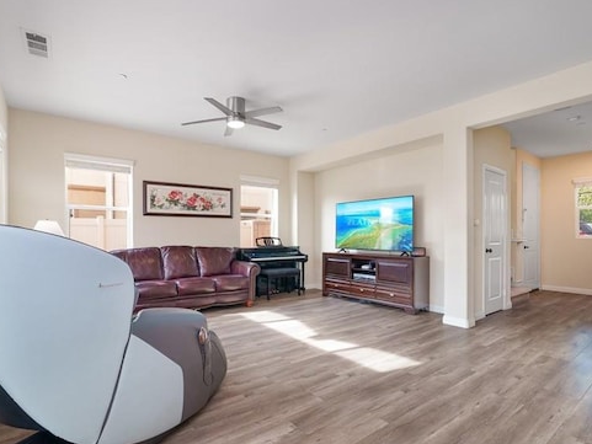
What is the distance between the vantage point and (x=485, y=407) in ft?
6.86

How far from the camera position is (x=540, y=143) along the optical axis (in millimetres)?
5791

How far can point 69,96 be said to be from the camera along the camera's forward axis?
3.40 metres

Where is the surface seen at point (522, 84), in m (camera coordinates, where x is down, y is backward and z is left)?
(-1.38, -3.59, -2.25)

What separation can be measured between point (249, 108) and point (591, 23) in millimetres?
2985

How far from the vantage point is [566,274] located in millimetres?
6474

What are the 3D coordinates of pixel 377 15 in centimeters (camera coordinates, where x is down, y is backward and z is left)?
(-144, -239, -55)

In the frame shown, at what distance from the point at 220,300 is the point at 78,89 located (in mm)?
3111

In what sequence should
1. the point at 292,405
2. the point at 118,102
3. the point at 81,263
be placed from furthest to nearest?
the point at 118,102 > the point at 292,405 > the point at 81,263

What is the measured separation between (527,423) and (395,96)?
123 inches

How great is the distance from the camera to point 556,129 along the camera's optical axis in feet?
16.6

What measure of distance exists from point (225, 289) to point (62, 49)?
130 inches

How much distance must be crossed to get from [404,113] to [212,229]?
334 centimetres

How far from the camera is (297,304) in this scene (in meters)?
4.94

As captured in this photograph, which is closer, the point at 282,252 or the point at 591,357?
the point at 591,357

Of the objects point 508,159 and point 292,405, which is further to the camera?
point 508,159

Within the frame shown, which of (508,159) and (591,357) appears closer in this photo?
(591,357)

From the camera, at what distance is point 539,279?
6.74 meters

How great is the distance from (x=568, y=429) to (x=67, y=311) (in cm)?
259

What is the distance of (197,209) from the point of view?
17.0 ft

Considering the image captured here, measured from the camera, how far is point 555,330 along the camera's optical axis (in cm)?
387

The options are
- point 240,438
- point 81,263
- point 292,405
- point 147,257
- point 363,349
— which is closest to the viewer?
point 81,263

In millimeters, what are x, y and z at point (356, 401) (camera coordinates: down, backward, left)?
(1166, -2076, -376)
